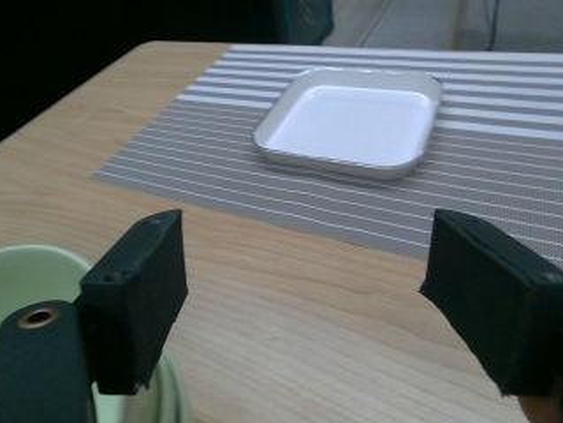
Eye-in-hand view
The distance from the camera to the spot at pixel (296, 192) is 31 centimeters.
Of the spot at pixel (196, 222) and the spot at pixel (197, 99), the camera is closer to the spot at pixel (196, 222).
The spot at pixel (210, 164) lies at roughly 36 centimeters from the camera.
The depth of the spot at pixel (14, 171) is 41 centimeters.
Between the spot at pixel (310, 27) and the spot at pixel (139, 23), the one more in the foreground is the spot at pixel (139, 23).
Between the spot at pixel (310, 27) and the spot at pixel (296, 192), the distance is 165 centimeters.
